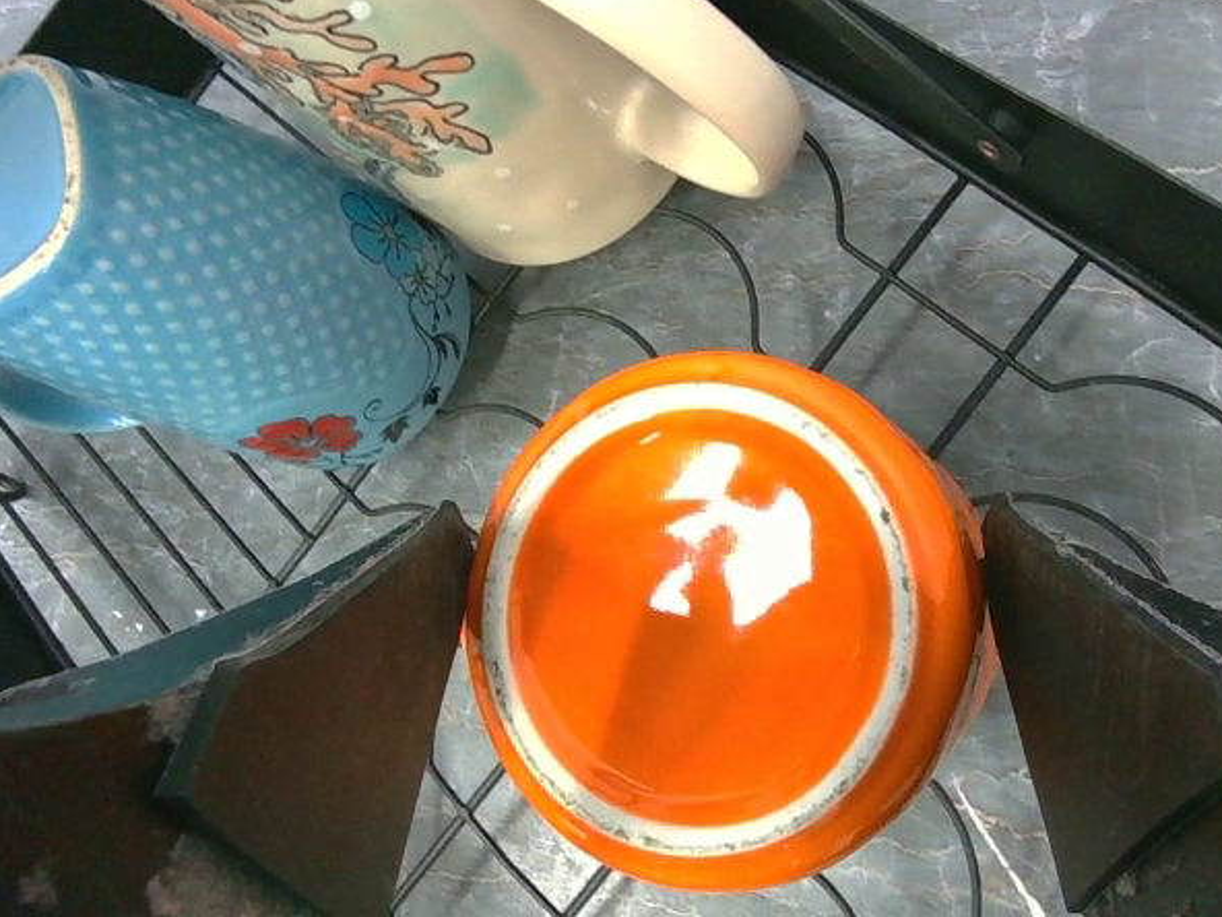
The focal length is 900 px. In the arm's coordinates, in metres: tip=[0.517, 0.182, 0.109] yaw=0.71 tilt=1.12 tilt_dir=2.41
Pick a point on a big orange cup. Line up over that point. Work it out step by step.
Big orange cup: pixel (729, 643)
Spot straight below the gripper: (724, 524)
Gap right in the image: about 0.005 m
Gap up in the image: about -0.019 m
Image right, in the arm's axes = (cos(yaw), sin(yaw)) = (cos(0.71), sin(0.71)) = (0.758, 0.652)
Image up, in the arm's axes = (-sin(yaw), cos(yaw)) = (-0.652, 0.758)
Move = gap right * image right + gap up * image up = 0.005 * (0.758, 0.652) + (-0.019) * (-0.652, 0.758) = (0.016, -0.011) m
New position = tip + move = (0.517, 0.182) + (0.016, -0.011) = (0.533, 0.171) m
Length of the move = sqrt(0.016^2 + (-0.011)^2) = 0.019 m
Lined up before moving (within 0.02 m)? 0.019 < 0.02, so yes
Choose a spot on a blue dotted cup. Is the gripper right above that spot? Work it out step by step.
Blue dotted cup: pixel (164, 277)
Spot straight below the gripper: (724, 524)
Gap right in the image: about -0.109 m
Gap up in the image: about 0.049 m
Image right, in the arm's axes = (cos(yaw), sin(yaw)) = (cos(0.71), sin(0.71)) = (0.758, 0.652)
Image up, in the arm's axes = (-sin(yaw), cos(yaw)) = (-0.652, 0.758)
Move = gap right * image right + gap up * image up = -0.109 * (0.758, 0.652) + 0.049 * (-0.652, 0.758) = (-0.115, -0.034) m
New position = tip + move = (0.517, 0.182) + (-0.115, -0.034) = (0.402, 0.148) m
Length of the move = sqrt((-0.115)^2 + (-0.034)^2) = 0.120 m
Lined up (within 0.02 m)? 0.120 >= 0.02, so no
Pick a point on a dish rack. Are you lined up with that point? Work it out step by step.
Dish rack: pixel (7, 597)
Spot straight below the gripper: (724, 524)
Gap right in the image: about -0.254 m
Gap up in the image: about -0.009 m
Image right, in the arm's axes = (cos(yaw), sin(yaw)) = (cos(0.71), sin(0.71)) = (0.758, 0.652)
Image up, in the arm's axes = (-sin(yaw), cos(yaw)) = (-0.652, 0.758)
Move = gap right * image right + gap up * image up = -0.254 * (0.758, 0.652) + (-0.009) * (-0.652, 0.758) = (-0.187, -0.172) m
New position = tip + move = (0.517, 0.182) + (-0.187, -0.172) = (0.330, 0.010) m
Length of the move = sqrt((-0.187)^2 + (-0.172)^2) = 0.254 m
Lined up (within 0.02 m)? 0.254 >= 0.02, so no
